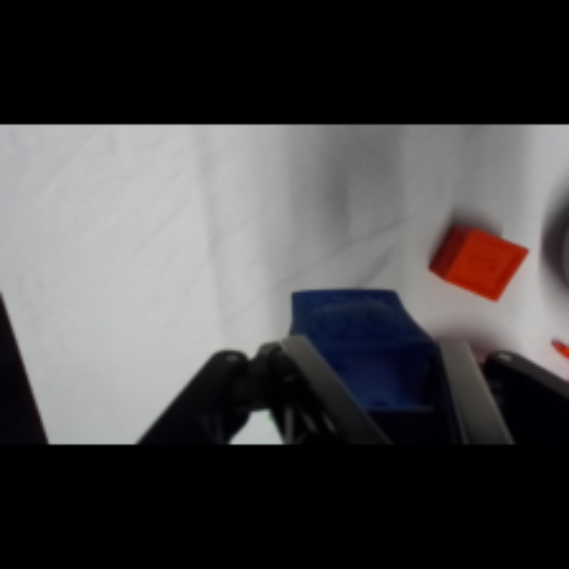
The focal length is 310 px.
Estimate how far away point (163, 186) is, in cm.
36.7
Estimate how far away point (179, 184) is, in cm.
36.4
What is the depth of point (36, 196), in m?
0.391
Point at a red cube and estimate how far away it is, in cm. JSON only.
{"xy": [478, 260], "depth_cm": 29.3}
